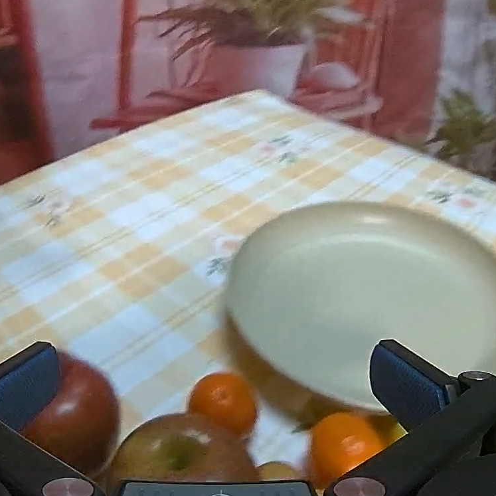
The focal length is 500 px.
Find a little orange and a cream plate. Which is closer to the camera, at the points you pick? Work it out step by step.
Little orange: pixel (224, 398), depth ≈ 22.3 cm
Cream plate: pixel (331, 279), depth ≈ 32.9 cm
Depths: 22.3 < 32.9
Answer: little orange
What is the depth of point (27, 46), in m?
0.621
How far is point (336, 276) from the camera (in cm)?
33.2
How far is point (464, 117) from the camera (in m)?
0.813
